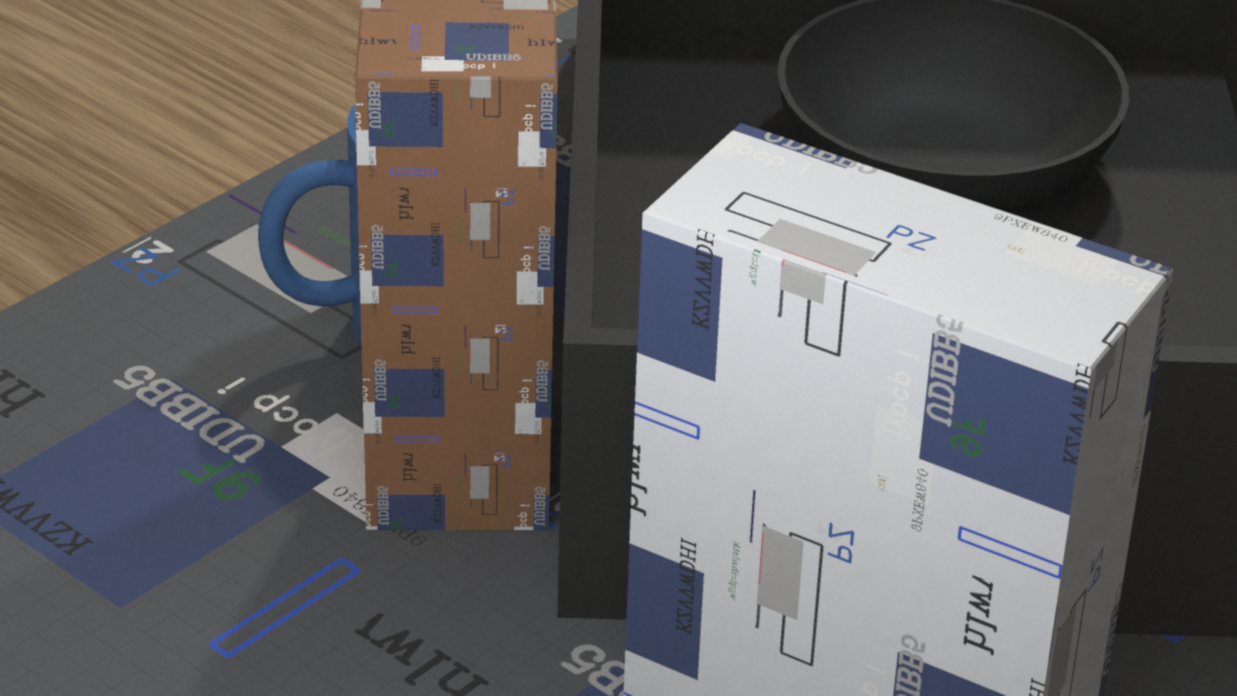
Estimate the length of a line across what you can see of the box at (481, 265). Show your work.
Physical size ≈ 6.6 cm
Edges: (360, 265), (553, 265)
Size in pixels = 553 - 360 = 193 px
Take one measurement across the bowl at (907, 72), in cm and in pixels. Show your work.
Physical size ≈ 15.0 cm
Edges: (794, 35), (1113, 141)
Size in pixels = √((1113 - 794)² + (141 - 35)²) = 336 px
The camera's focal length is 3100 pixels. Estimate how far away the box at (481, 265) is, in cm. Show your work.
Distance = focal length · physical size / size in pixels = 3100 · 6.6 / 193 = 106.0 cm
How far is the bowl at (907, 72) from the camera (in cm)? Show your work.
Distance = focal length · physical size / size in pixels = 3100 · 15.0 / 336 = 138.4 cm
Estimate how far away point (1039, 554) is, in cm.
90.2
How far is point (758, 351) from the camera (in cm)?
91.9
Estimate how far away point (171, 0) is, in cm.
265.3
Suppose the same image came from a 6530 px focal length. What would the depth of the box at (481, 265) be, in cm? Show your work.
Distance = focal length · physical size / size in pixels = 6530 · 6.6 / 193 = 223.3 cm
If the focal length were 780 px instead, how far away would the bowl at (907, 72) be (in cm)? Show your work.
Distance = focal length · physical size / size in pixels = 780 · 15.0 / 336 = 34.8 cm
